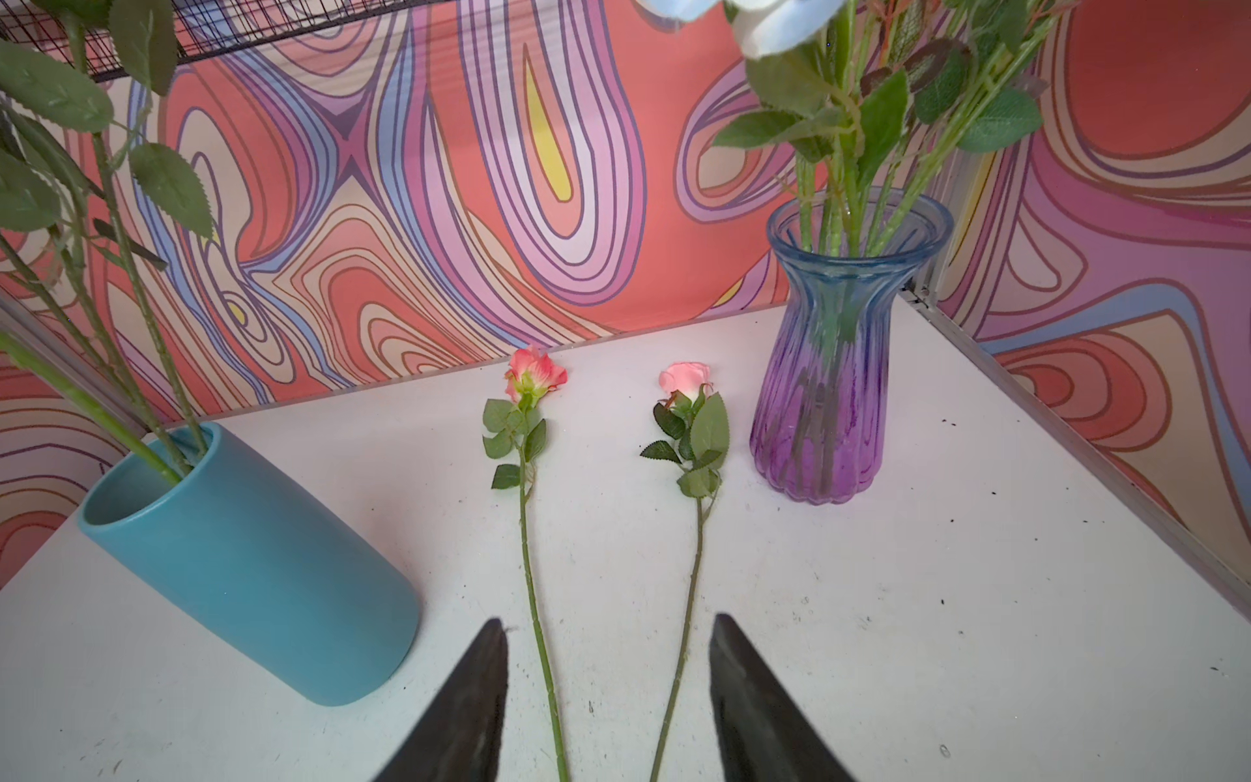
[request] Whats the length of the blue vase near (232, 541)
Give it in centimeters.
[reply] I'd say 22.0 cm.
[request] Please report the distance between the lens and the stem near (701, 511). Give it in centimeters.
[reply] Roughly 39.3 cm from the viewpoint.
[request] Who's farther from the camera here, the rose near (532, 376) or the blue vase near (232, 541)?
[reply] Farther: the rose
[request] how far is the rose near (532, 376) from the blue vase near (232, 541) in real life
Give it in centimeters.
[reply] Roughly 32.1 cm.
